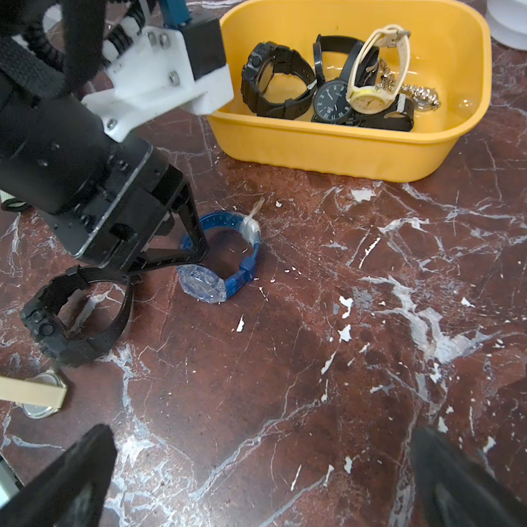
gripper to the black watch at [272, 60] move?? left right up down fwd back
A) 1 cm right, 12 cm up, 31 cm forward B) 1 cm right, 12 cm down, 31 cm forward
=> A
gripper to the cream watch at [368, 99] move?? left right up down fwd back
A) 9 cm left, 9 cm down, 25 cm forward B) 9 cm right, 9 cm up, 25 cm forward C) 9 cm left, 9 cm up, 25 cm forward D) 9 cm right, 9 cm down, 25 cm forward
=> B
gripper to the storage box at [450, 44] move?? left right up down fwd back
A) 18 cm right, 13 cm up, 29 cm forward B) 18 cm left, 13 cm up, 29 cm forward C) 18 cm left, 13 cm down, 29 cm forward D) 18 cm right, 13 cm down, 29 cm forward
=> A
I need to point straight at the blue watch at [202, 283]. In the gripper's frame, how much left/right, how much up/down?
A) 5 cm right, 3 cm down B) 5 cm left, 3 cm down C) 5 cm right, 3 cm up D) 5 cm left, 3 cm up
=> B
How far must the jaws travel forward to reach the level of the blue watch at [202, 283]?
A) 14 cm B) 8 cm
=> A
